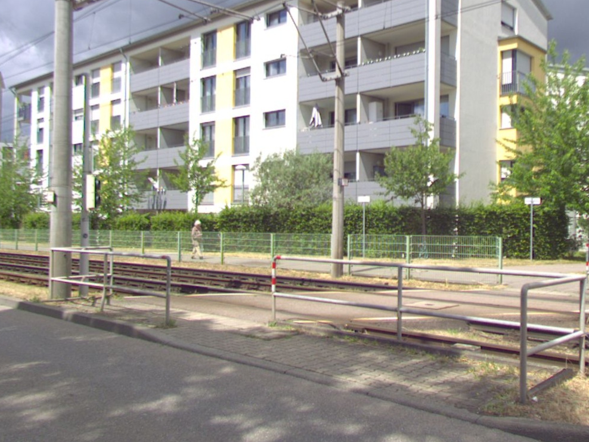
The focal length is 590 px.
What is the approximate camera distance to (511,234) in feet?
74.2

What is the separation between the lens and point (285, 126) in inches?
1261

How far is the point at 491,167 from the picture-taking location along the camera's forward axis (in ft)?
95.0

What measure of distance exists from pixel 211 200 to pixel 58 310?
1060 inches

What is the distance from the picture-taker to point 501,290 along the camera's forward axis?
489 inches

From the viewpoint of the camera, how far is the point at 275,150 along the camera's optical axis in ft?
107

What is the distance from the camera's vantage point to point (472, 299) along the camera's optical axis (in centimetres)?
1095

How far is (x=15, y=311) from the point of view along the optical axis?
10.3 m

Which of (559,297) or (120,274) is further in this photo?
(120,274)

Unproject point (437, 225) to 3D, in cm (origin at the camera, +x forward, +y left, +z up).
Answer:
(2215, -544, -18)

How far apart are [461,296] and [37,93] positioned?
52630 millimetres

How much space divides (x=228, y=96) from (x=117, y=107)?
44.5 feet

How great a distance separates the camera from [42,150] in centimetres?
5420

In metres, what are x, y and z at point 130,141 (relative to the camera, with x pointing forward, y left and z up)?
(36.59, 9.76, 4.69)

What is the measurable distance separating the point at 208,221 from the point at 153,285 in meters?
16.2

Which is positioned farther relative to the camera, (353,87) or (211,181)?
(211,181)

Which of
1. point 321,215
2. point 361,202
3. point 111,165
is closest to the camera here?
point 361,202

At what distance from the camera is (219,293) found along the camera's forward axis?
12.9 metres

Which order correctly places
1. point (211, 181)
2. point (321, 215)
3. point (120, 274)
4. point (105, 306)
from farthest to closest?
point (211, 181) → point (321, 215) → point (120, 274) → point (105, 306)

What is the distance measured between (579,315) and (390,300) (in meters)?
3.32

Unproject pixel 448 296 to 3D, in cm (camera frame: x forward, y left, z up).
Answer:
(1135, -299, -143)

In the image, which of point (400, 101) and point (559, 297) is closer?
point (559, 297)

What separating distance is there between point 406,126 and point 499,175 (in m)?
6.48
